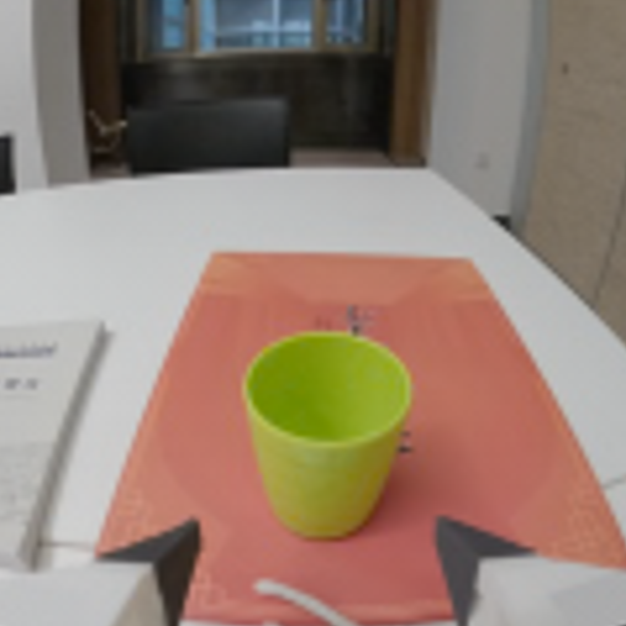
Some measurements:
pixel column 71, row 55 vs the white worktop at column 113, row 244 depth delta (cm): 167
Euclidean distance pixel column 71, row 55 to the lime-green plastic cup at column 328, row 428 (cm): 298
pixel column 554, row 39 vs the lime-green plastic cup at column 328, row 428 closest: lime-green plastic cup at column 328, row 428
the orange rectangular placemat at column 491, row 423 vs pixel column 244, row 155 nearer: orange rectangular placemat at column 491, row 423
